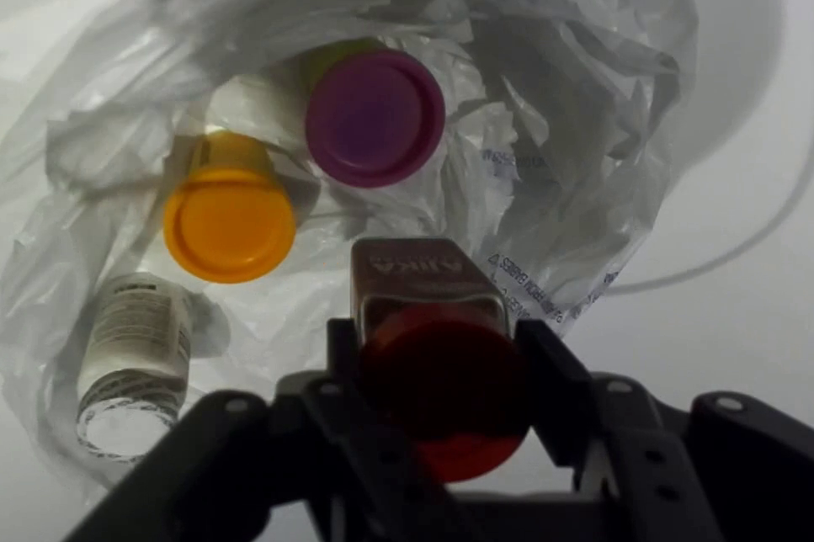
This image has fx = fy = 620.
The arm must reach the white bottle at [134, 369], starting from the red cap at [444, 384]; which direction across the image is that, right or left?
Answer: left
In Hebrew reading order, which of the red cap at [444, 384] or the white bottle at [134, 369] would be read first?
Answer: the red cap
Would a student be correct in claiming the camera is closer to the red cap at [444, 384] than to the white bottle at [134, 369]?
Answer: yes
